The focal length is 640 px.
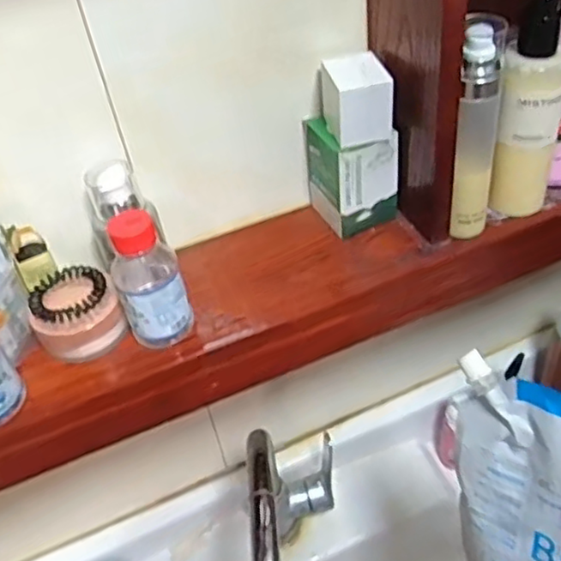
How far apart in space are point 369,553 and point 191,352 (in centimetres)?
47.3

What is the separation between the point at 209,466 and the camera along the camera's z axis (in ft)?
2.549

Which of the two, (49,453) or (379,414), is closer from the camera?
(49,453)

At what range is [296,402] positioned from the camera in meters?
0.812

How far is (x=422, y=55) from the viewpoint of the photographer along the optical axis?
1.398 ft

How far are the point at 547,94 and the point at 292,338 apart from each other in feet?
0.868

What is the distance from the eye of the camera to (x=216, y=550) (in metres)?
0.778

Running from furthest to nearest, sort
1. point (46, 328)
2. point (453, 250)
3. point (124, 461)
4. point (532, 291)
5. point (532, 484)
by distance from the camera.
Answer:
point (532, 291)
point (124, 461)
point (453, 250)
point (46, 328)
point (532, 484)

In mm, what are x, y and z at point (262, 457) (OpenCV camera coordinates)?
(-15, 154, 576)

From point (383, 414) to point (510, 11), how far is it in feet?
1.664

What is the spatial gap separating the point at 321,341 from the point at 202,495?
353 mm

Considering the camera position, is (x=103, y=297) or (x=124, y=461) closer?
(x=103, y=297)

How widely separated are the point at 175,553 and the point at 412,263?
0.483 meters

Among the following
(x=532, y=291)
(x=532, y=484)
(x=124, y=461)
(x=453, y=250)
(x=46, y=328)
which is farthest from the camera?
(x=532, y=291)

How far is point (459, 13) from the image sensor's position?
0.382m

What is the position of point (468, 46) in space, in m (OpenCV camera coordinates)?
(0.127, -0.158, 0.418)

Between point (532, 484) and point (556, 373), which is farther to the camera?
point (556, 373)

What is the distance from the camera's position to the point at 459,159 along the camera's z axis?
1.534 feet

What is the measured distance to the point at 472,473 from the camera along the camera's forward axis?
17.45 inches

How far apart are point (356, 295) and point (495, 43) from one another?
0.213m

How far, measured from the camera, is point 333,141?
0.484m

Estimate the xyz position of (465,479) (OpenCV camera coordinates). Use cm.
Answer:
(12.9, 13.8, 44.9)

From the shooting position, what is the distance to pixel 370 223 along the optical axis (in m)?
0.534
